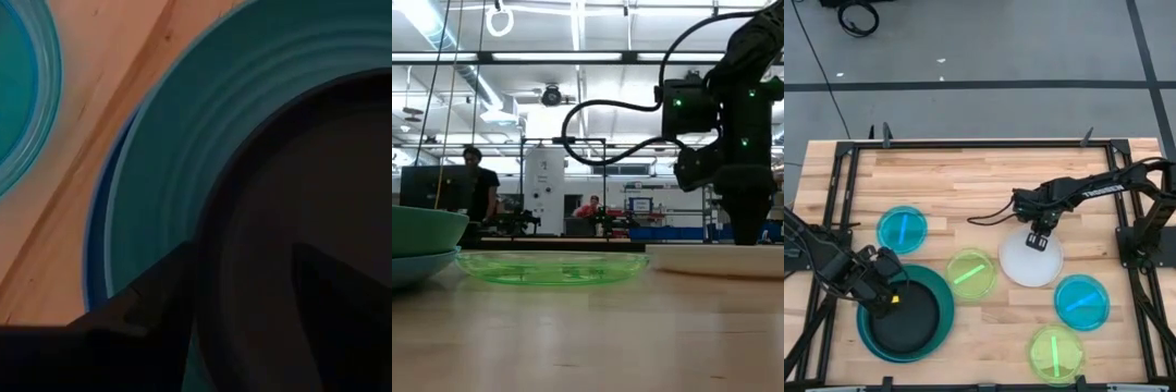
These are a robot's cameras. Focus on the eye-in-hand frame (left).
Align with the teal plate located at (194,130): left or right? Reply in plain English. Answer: Left!
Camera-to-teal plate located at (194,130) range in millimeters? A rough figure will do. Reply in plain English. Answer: Roughly 161 mm.
